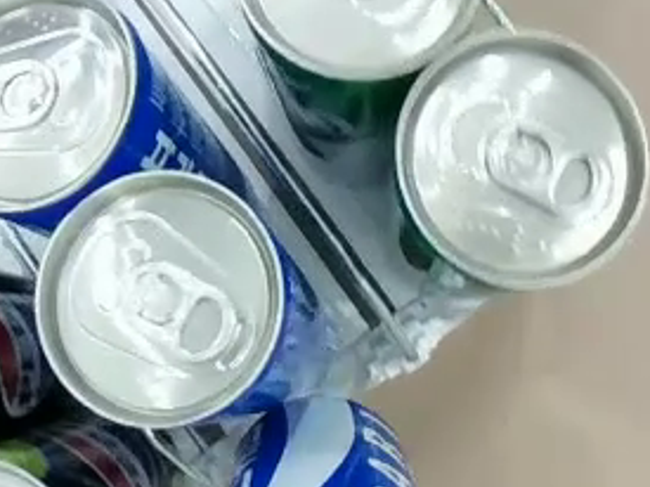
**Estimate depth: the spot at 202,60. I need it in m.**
0.313

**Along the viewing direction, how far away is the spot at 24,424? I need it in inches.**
9.1

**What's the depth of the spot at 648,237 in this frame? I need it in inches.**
12.1

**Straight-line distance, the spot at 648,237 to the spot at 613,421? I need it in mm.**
71

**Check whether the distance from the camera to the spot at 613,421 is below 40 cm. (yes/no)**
Yes.

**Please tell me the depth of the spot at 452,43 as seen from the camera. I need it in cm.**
17.3

